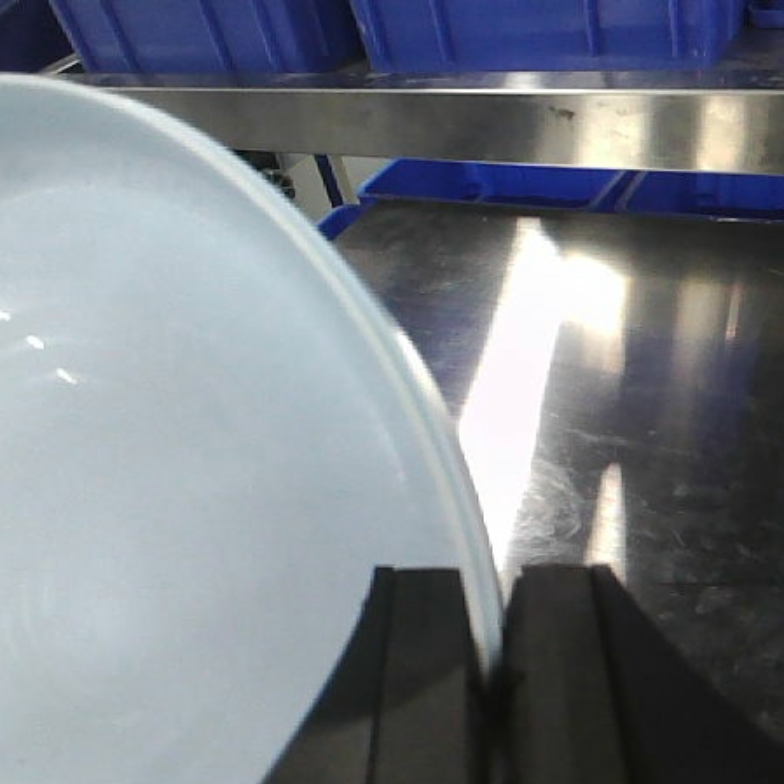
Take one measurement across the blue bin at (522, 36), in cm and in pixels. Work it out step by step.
True size ≈ 34.0 cm
Edge pixels: (364, 36), (734, 36)
Apparent size = 734 - 364 = 370 px
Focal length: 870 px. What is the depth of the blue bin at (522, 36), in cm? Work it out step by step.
Distance from the camera = focal length × true size / apparent size = 870 × 34.0 / 370 = 79.9 cm
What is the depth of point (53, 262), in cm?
17.0
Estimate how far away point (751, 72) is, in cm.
60.8
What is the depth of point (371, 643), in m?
0.096
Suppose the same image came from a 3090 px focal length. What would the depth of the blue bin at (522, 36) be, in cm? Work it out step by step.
Distance from the camera = focal length × true size / apparent size = 3090 × 34.0 / 370 = 283.9 cm
